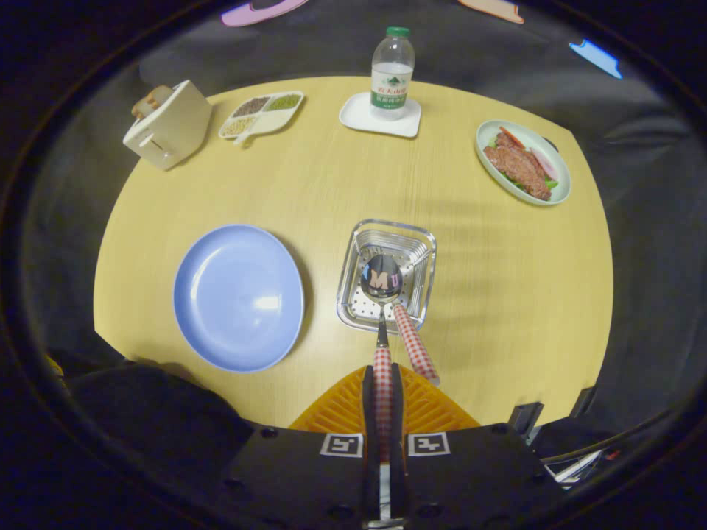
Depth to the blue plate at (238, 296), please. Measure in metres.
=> around 0.297 metres
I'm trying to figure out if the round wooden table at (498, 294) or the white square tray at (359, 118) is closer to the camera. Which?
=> the round wooden table
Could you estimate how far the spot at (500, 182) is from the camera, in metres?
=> around 0.298 metres
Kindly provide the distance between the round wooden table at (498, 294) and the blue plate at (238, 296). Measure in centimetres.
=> around 35.2 centimetres
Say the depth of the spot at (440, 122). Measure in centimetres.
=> around 35.2 centimetres
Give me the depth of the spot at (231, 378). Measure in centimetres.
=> around 27.5 centimetres
